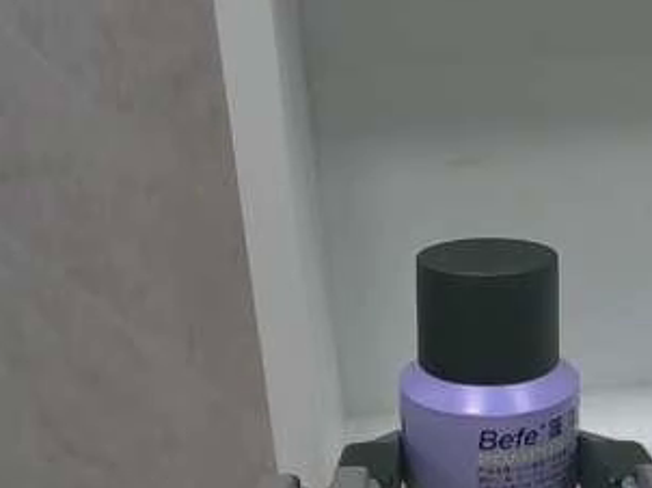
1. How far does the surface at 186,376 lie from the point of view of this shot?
37.6 centimeters
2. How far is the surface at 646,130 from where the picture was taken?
34.2 centimeters
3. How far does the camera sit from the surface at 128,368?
37.7 centimeters
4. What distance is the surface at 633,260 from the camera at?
35.2 centimeters
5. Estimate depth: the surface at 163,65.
35.4 centimeters
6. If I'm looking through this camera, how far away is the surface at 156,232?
36.6 centimeters
